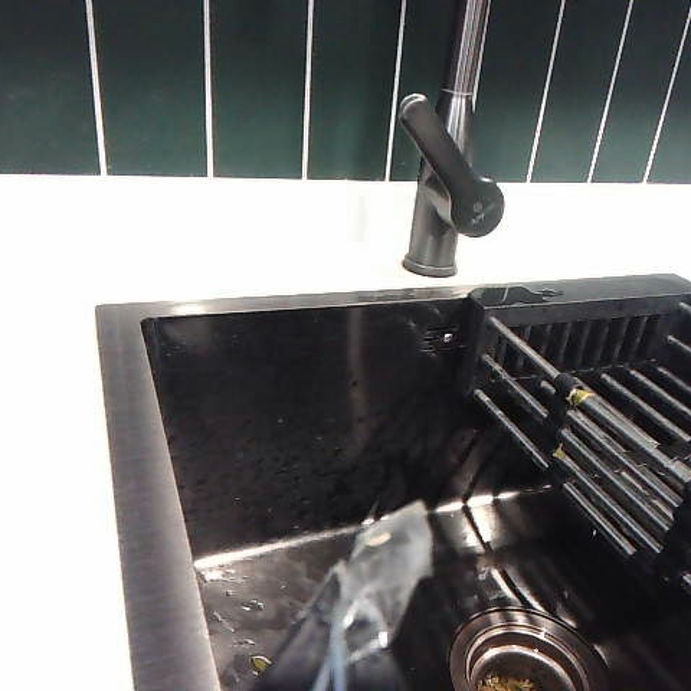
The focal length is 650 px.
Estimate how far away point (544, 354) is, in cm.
52.8
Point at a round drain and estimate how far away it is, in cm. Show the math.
Position in the image: (526, 657)
Edges: (451, 649), (593, 649)
Size in the image = 593 - 451 = 142 px
Actual size ~ 10.4 cm
Distance from the camera = focal length * actual size / size in the image = 650 * 10.4 / 142 = 47.6 cm
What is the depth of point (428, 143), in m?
0.433
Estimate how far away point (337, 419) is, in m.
0.499
